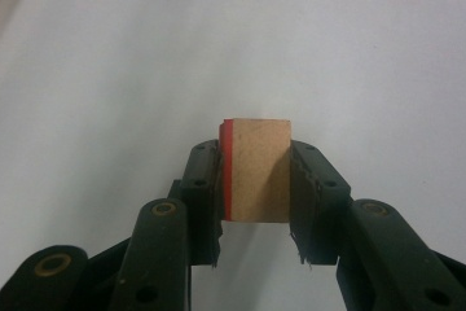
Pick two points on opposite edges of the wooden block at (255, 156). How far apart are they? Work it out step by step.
Physical size: about 3.3 cm
Endpoints: (255, 119), (255, 222)
Apparent size = 222 - 119 = 103 px
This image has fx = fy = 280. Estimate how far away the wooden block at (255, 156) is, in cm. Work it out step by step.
Distance = focal length * physical size / apparent size = 280 * 3.3 / 103 = 9.0 cm
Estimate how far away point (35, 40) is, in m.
0.151
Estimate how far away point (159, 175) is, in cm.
13.8
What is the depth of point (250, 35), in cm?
14.4
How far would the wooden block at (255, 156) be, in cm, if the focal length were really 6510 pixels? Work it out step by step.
Distance = focal length * physical size / apparent size = 6510 * 3.3 / 103 = 208.6 cm
